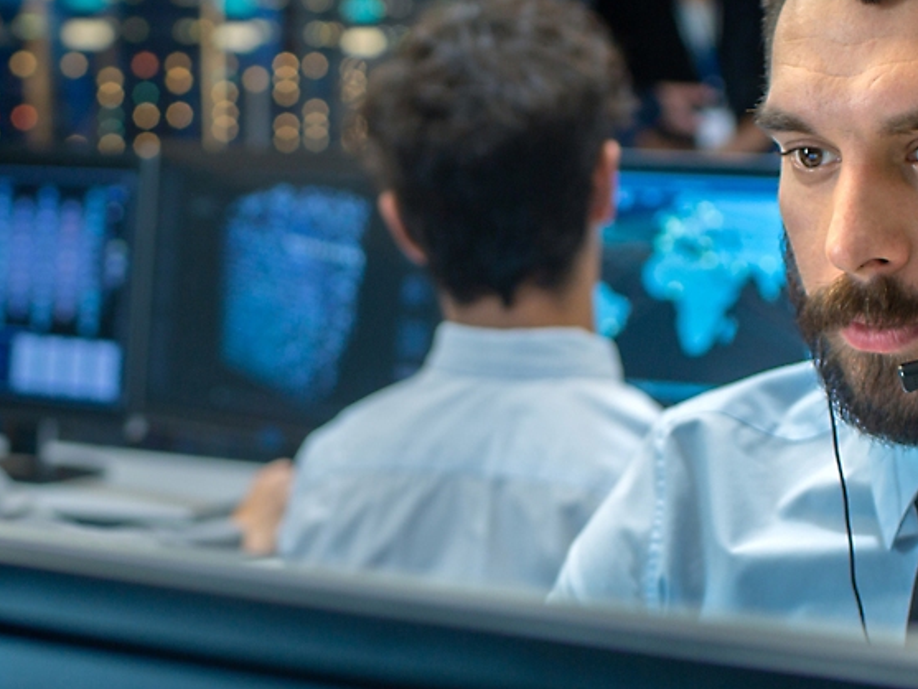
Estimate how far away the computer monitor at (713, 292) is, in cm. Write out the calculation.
Edge pixels: (679, 154), (679, 402)
Real size ≈ 29.1 cm
Size in the image = 402 - 154 = 248 px
Focal length ≈ 1550 px
Depth = focal length × real size / size in the image = 1550 × 29.1 / 248 = 181.9 cm
